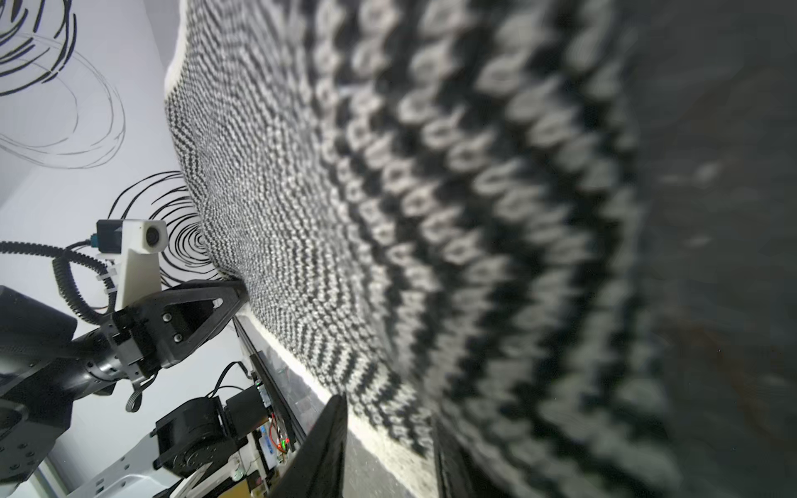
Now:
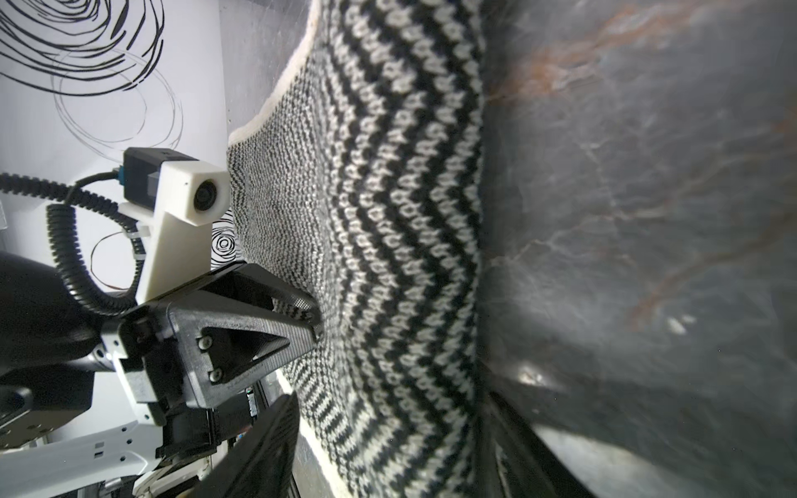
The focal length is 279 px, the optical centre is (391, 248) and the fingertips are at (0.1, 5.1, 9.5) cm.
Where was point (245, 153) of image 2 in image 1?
[186, 98]
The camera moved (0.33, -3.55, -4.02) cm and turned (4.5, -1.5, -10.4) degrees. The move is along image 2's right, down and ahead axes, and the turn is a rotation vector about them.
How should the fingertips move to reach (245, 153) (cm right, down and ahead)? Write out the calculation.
Match in image 1: (186, 98)
Lens distortion: small
With the camera's turn undone = (186, 98) rotated by (-4.5, 1.5, 10.4) degrees = (232, 96)
Parallax in y = 96 - 153 = -57 px
Pixels from centre = 96 - 248 = -152 px
Depth = (focal length × move down - pixels from centre × move ahead) / parallax = (279 × (-3.55) - (-152) × (-4.02)) / (-57) = (-990.45 - 611.04) / (-57) = -1601.49 / (-57) = 28.1 cm
Right of the camera ≈ -14.7 cm
Down from the camera ≈ -8.9 cm
From the fingertips = (right, down, depth) - fingertips = (-14.7, -8.9, 28.1) - (0.1, 5.1, 9.5) = (-14.8, -14.0, 18.6) cm
Between the fingers? no
